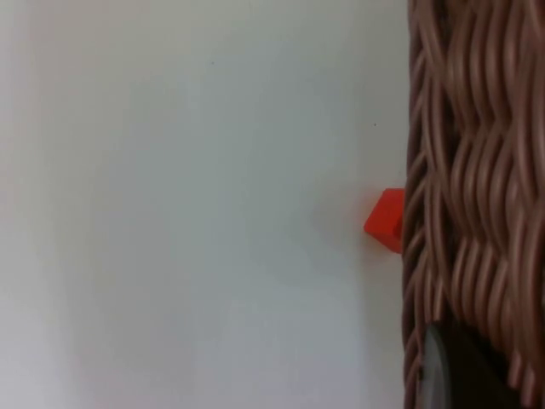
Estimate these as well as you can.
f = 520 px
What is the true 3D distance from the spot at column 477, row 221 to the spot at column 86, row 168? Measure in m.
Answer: 0.199
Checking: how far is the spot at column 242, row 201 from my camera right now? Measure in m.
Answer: 0.290
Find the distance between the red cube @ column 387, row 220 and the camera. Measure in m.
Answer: 0.302
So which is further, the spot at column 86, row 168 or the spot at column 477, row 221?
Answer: spot at column 86, row 168
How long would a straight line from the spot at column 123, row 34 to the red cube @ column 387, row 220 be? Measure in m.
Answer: 0.174
